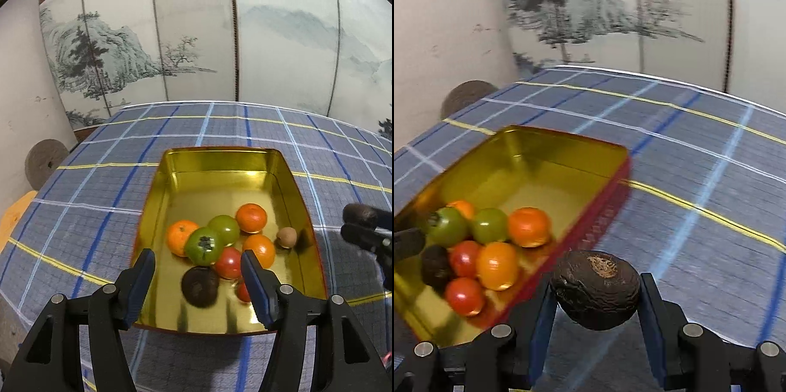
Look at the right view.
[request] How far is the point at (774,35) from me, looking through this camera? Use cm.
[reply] 52 cm.
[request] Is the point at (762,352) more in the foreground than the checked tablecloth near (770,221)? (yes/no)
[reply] yes
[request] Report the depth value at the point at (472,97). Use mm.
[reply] About 1519 mm.
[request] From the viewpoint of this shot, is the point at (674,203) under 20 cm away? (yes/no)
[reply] no
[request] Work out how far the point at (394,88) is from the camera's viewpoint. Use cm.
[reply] The depth is 117 cm.
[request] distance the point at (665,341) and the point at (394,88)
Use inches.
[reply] Estimated: 69 in.
